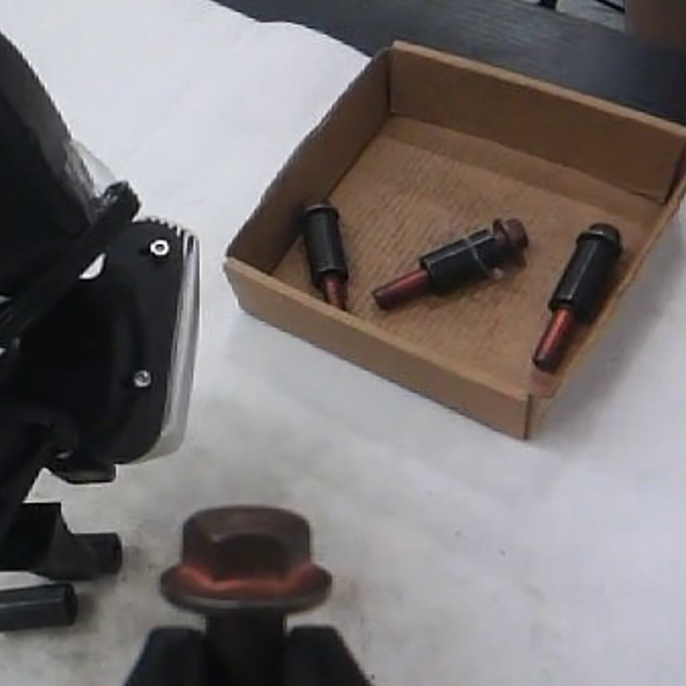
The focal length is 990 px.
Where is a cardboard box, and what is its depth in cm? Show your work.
Location: (611, 153)
Edges: (383, 376), (525, 78)
Size in pixels = √((525 − 383)² + (376 − 78)²) = 330 px
True size ≈ 15.7 cm
Depth = focal length × true size / size in pixels = 990 × 15.7 / 330 = 47.1 cm
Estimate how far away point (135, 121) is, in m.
0.557
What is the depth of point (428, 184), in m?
0.498
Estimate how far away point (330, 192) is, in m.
0.506
